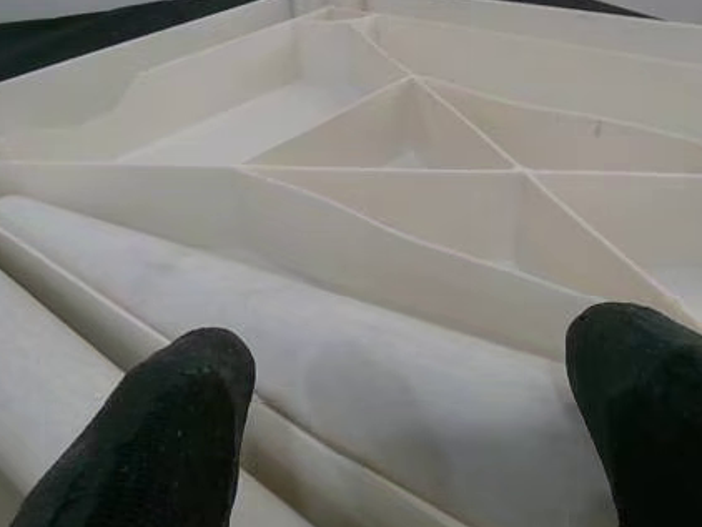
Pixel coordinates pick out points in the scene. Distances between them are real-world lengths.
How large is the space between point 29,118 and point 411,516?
0.228 metres

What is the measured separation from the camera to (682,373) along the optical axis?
71 millimetres

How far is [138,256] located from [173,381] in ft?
0.324

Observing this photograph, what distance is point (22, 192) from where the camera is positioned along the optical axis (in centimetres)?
22.7

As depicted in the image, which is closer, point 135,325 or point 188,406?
point 188,406

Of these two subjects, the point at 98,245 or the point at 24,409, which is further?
the point at 98,245

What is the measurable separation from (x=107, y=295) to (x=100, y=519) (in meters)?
0.112

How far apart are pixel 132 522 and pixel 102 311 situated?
0.346 ft

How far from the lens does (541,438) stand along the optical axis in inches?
3.94

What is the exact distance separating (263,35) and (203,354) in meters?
0.268

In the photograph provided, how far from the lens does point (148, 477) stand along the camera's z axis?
0.219 feet

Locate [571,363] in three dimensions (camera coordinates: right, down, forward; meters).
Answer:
(0.030, 0.014, 0.093)

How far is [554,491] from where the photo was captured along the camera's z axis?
96 millimetres

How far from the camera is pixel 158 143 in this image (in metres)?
0.293

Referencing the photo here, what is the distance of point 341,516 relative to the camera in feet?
0.365

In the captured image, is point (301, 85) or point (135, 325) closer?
point (135, 325)

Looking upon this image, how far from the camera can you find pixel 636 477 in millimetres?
79

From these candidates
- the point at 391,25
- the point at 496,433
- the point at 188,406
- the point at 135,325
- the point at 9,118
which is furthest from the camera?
the point at 391,25

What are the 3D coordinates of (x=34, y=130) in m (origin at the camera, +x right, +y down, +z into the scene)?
(-0.122, -0.051, 0.264)

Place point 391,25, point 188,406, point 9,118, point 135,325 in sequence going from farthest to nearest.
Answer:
1. point 391,25
2. point 9,118
3. point 135,325
4. point 188,406

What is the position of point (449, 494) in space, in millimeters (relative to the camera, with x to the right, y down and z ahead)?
(16, 36, 106)

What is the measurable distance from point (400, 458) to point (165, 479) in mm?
51

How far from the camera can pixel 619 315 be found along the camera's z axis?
0.296ft
